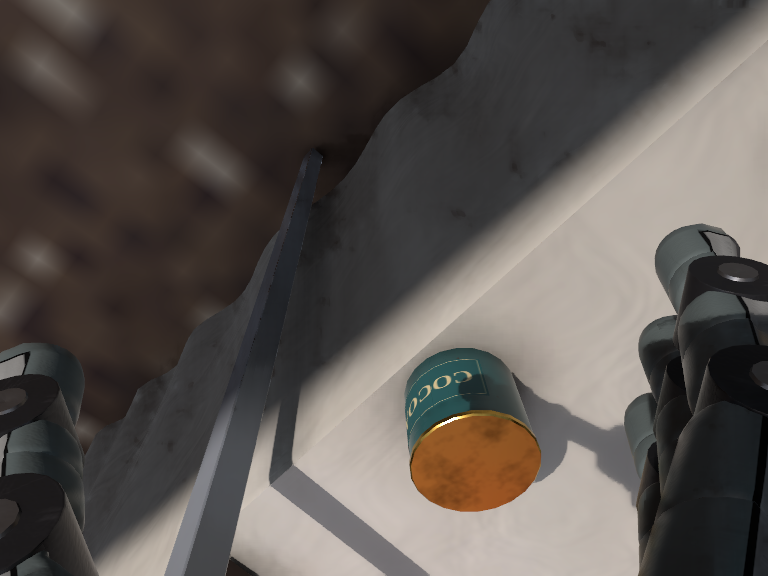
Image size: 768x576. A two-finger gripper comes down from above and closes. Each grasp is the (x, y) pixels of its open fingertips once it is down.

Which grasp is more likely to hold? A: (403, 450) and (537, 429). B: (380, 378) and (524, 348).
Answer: A

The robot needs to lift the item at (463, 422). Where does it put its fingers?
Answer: [[401, 445], [536, 418]]

